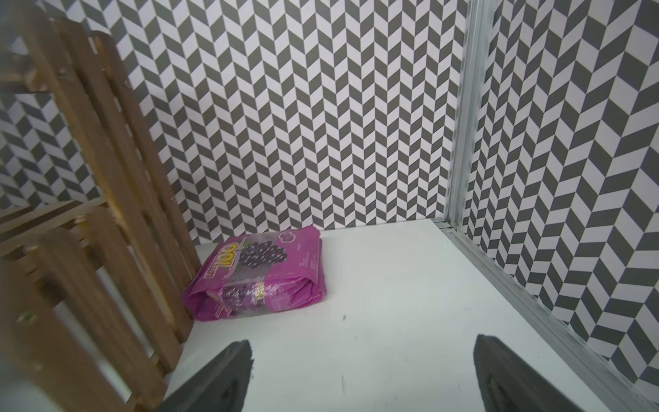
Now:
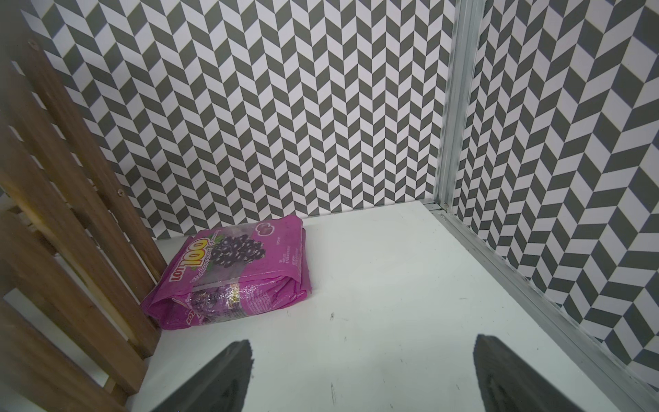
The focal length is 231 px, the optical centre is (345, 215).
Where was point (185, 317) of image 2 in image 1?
[215, 310]
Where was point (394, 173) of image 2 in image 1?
[406, 192]
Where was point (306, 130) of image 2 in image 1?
[326, 152]
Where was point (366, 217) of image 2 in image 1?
[378, 232]
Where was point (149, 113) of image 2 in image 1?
[195, 135]
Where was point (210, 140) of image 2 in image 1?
[242, 158]
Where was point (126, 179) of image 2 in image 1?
[172, 190]
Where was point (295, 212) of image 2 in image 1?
[312, 225]
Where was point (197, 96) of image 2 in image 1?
[235, 121]
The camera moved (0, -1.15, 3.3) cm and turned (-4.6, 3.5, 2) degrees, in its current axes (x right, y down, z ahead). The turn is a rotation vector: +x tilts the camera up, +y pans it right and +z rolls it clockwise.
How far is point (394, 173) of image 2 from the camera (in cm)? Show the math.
Same point in image 1: (406, 192)
Lens distortion: small
Corrected for the turn = (406, 192) rotated by (4.6, -3.5, -2) degrees = (391, 172)
Parallax in x = 391 − 394 = -3 px, too small to triangulate
Estimated depth ≈ 49.1 cm
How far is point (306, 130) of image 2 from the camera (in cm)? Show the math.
Same point in image 1: (326, 152)
Lens distortion: small
Corrected for the turn = (326, 152) rotated by (4.6, -3.5, -2) degrees = (308, 132)
Parallax in x = 308 − 306 = 2 px, too small to triangulate
Estimated depth ≈ 42.0 cm
